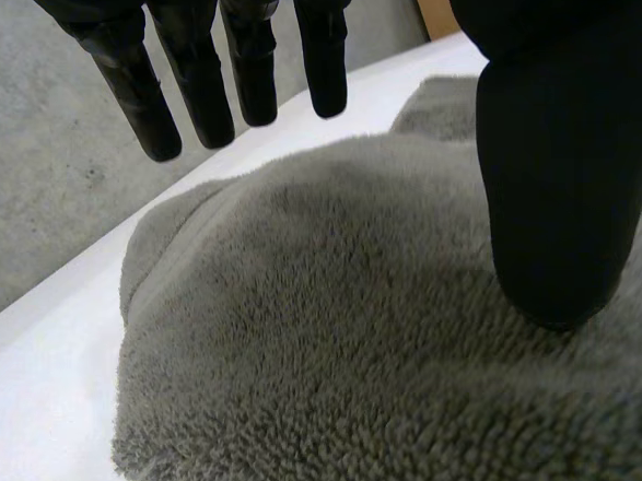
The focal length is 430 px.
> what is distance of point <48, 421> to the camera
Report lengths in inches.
10.1 in or so.
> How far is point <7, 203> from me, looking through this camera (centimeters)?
Roughly 51.9 cm.
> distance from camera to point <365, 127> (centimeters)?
Roughly 42.0 cm from the viewpoint.
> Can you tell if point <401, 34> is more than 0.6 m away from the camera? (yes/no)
yes
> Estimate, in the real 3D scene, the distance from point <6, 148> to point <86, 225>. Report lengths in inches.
I'd say 5.0 in.
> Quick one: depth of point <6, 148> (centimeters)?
The depth is 51.9 cm.
